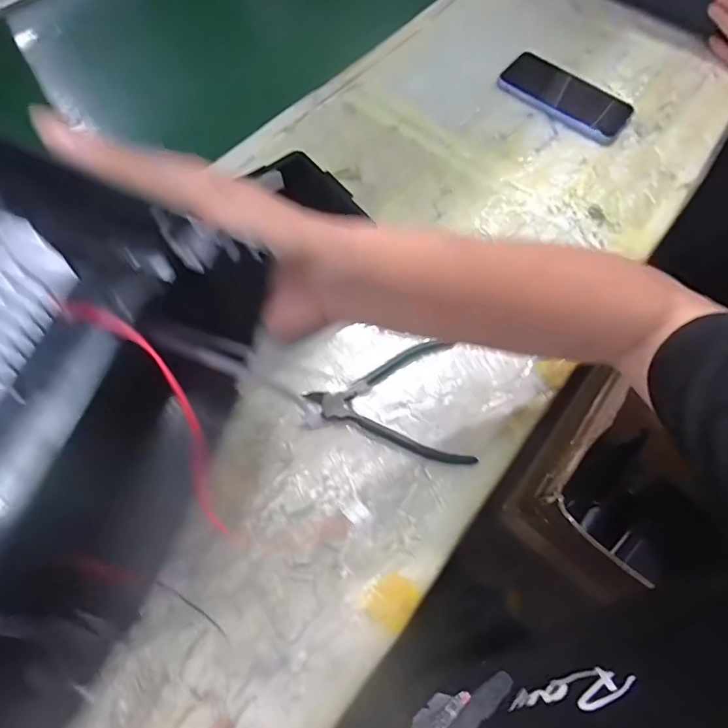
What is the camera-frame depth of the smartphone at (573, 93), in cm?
59.6
